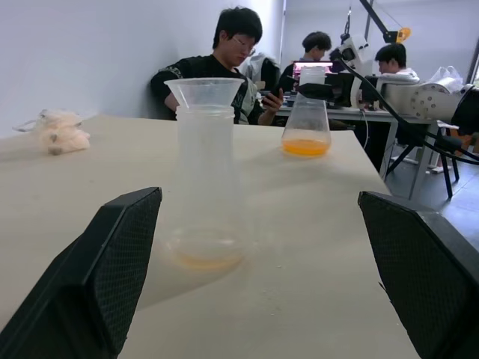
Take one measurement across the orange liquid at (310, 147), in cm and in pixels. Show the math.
True size ≈ 7.9 cm
Endpoints: (283, 147), (329, 147)
Apparent size = 329 − 283 = 46 px
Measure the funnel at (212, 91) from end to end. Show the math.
True size ≈ 4.4 cm
Endpoints: (173, 93), (237, 91)
Apparent size = √((237 − 173)² + (93 − 91)²) = 64 px
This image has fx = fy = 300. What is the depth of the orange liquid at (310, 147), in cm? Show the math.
Distance = focal length × true size ÷ apparent size = 300 × 7.9 ÷ 46 = 51.5 cm
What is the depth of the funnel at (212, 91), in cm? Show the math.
Distance = focal length × true size ÷ apparent size = 300 × 4.4 ÷ 64 = 20.6 cm
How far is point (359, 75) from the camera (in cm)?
42.1
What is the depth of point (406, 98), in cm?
42.8
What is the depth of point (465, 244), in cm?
6.3
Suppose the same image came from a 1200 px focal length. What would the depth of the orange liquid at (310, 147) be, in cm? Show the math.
Distance = focal length × true size ÷ apparent size = 1200 × 7.9 ÷ 46 = 206.1 cm
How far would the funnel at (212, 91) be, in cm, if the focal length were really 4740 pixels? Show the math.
Distance = focal length × true size ÷ apparent size = 4740 × 4.4 ÷ 64 = 325.9 cm
